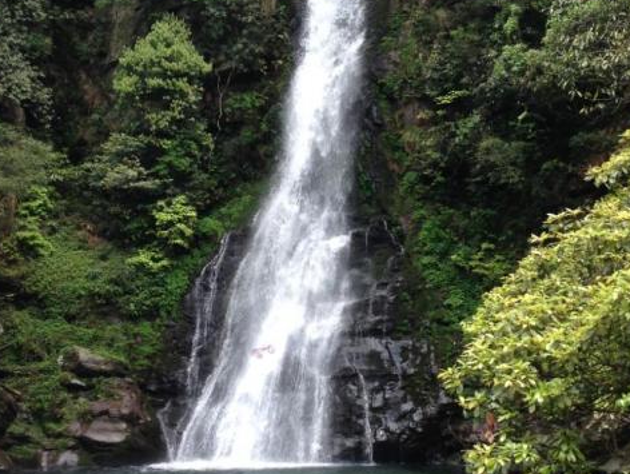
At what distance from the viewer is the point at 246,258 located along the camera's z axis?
23.8 meters

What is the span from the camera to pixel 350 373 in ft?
63.3

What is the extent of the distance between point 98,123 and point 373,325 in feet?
45.8

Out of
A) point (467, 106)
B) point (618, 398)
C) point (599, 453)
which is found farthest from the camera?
point (467, 106)

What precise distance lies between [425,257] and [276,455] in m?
7.19

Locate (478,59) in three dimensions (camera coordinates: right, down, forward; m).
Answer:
(4.93, -5.35, 22.40)

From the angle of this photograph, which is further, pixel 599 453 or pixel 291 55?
pixel 291 55

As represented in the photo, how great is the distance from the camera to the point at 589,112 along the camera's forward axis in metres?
18.3

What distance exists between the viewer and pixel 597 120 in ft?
61.9

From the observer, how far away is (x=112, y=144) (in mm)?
25500

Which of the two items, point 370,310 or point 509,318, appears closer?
point 509,318

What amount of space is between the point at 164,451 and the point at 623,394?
52.1 ft

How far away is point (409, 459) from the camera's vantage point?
1796cm

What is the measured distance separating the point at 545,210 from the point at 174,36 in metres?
14.1

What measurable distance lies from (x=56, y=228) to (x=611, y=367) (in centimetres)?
2233

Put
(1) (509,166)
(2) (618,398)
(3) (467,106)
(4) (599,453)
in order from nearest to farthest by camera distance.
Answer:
1. (2) (618,398)
2. (4) (599,453)
3. (1) (509,166)
4. (3) (467,106)

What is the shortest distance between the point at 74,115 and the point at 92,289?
902 centimetres

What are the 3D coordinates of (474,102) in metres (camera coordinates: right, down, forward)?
(4.81, -4.06, 22.39)

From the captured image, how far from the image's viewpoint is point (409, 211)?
76.1ft

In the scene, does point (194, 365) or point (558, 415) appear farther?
point (194, 365)

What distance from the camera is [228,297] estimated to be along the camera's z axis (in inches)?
896

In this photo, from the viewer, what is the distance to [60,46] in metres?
29.6

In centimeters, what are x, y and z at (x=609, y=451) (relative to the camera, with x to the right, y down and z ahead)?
(260, 190, 641)
